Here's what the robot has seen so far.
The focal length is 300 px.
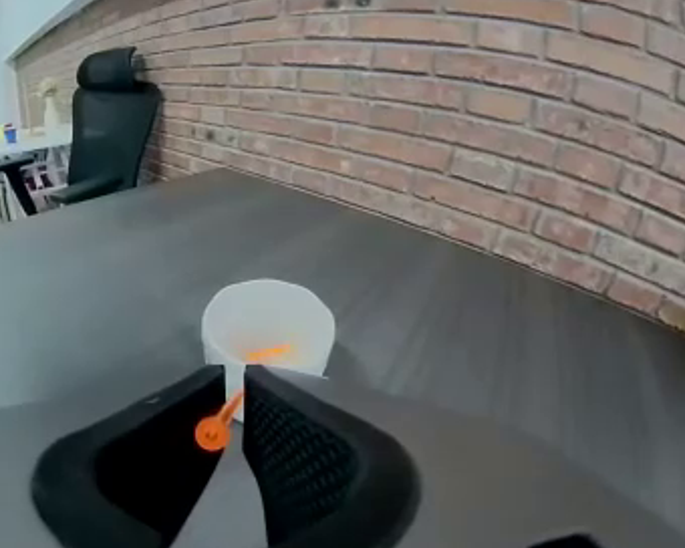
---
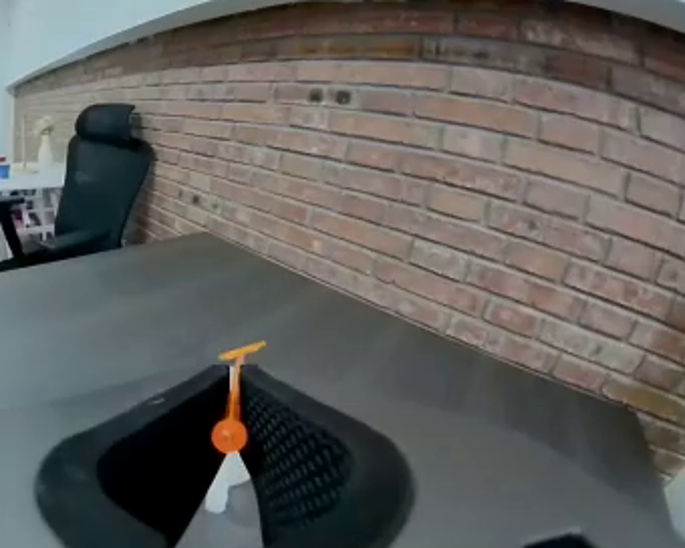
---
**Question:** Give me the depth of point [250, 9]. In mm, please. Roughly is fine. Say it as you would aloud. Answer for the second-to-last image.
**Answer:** Five hundred sixty-seven millimetres

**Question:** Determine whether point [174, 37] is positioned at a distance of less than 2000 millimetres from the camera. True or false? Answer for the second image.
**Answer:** True

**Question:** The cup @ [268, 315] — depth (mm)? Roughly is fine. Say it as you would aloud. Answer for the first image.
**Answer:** Two hundred sixty-one millimetres

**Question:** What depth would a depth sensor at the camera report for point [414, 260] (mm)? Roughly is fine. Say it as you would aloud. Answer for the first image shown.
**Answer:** Five hundred twenty-eight millimetres

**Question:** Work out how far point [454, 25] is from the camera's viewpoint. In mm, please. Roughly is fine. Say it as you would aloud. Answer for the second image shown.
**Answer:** Four hundred ninety-two millimetres

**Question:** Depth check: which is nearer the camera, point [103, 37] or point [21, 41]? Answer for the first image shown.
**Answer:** Point [103, 37]

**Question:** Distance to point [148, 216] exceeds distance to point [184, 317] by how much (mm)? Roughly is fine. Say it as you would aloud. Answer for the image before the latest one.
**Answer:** One hundred seventy-three millimetres

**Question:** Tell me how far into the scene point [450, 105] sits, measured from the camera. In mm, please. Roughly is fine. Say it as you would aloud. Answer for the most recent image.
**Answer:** Five hundred fifty-two millimetres

